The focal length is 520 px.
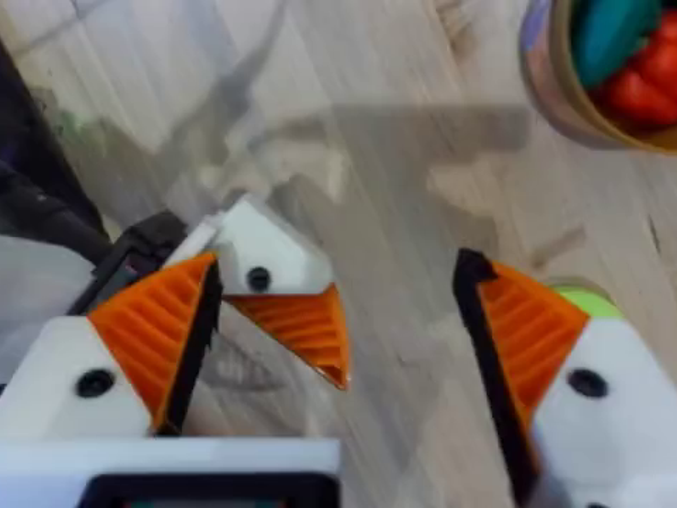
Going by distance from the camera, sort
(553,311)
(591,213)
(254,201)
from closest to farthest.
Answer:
(553,311) < (254,201) < (591,213)

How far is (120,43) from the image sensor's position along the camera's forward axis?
361 mm

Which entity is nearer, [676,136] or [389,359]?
[676,136]

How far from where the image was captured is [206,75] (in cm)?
36.5

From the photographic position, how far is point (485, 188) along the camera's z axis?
1.244 ft

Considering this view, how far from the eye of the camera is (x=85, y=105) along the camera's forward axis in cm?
37.3

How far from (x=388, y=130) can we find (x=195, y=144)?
14.2 centimetres

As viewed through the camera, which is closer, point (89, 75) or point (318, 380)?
point (89, 75)

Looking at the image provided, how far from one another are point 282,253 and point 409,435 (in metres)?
0.279

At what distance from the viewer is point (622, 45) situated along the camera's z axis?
0.262 m

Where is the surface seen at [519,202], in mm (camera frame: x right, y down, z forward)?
(133, -38, 381)

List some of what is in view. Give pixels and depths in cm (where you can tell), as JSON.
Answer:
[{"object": "white holder", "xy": [255, 268], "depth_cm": 21.8}, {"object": "bucket", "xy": [577, 119]}]

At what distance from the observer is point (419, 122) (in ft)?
1.209

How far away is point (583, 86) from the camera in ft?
0.905

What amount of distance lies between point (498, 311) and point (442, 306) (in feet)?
0.874

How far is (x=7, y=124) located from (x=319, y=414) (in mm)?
314

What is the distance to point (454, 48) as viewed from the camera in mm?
355

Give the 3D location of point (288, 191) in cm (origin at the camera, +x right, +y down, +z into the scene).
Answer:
(-3.8, -4.7, 38.5)
